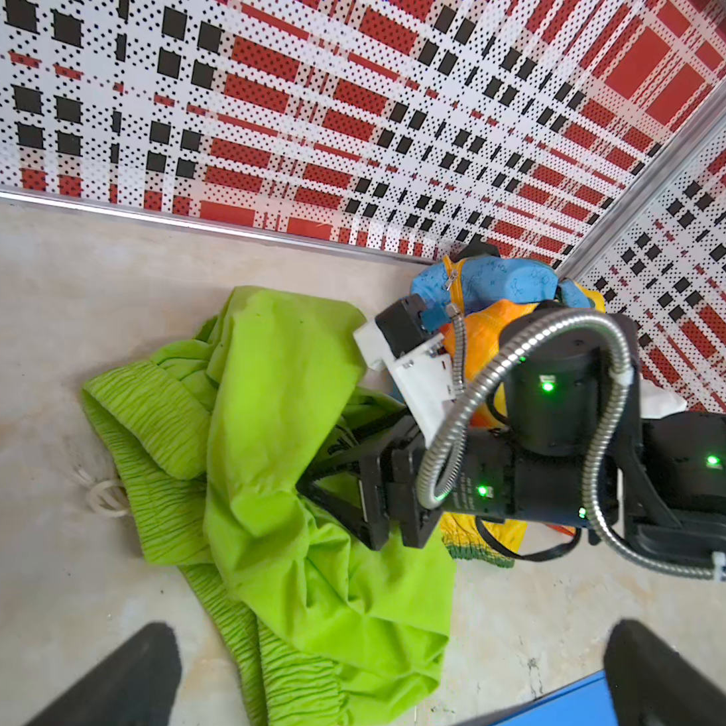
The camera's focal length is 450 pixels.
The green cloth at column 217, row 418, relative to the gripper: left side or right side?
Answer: Relative to my fingers, the green cloth at column 217, row 418 is on my left.
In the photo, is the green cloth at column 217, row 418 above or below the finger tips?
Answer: The green cloth at column 217, row 418 appears above the finger tips in the photo.
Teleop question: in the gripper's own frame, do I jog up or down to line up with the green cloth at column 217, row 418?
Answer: In the tool frame, pointing straight at the green cloth at column 217, row 418 requires the gripper to move down.
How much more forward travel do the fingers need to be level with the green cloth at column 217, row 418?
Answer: The remaining forward travel before the fingers are even with the green cloth at column 217, row 418 is 7.2in.
